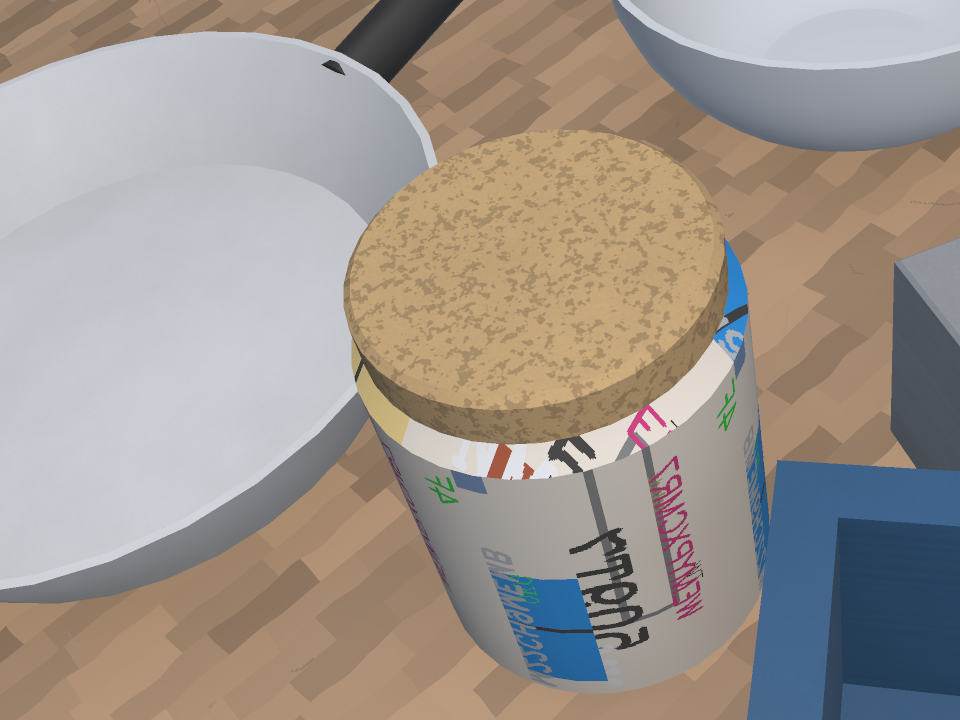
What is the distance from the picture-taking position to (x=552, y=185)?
293 millimetres

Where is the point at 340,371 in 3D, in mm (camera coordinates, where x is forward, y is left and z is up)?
(429, 44, -4)

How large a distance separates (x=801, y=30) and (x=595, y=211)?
243mm

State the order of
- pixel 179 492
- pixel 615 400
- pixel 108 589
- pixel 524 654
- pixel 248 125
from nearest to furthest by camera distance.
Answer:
pixel 615 400 → pixel 524 654 → pixel 108 589 → pixel 179 492 → pixel 248 125

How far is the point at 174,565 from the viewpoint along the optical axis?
1.256ft

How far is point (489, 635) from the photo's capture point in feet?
1.10

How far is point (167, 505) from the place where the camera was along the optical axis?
408 mm

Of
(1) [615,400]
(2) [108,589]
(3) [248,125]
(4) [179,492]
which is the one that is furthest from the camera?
(3) [248,125]

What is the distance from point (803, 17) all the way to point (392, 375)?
29.4 cm

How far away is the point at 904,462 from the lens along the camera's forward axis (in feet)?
1.20

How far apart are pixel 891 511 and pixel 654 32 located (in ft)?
0.62

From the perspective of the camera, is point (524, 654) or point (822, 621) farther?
point (524, 654)

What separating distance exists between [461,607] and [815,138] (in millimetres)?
184

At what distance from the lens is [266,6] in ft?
1.92

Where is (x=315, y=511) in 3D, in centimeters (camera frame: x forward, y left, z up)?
(39.9, 4.9, -4.5)

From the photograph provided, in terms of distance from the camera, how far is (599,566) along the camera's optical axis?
292 millimetres

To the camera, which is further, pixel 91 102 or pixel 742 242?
pixel 91 102

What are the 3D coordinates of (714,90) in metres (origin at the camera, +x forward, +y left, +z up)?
(0.407, -0.071, 0.081)

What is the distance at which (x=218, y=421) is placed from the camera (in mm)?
426

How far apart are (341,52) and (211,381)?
126mm

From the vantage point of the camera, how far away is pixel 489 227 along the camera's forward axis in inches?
11.35

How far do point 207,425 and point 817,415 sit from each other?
0.19 m
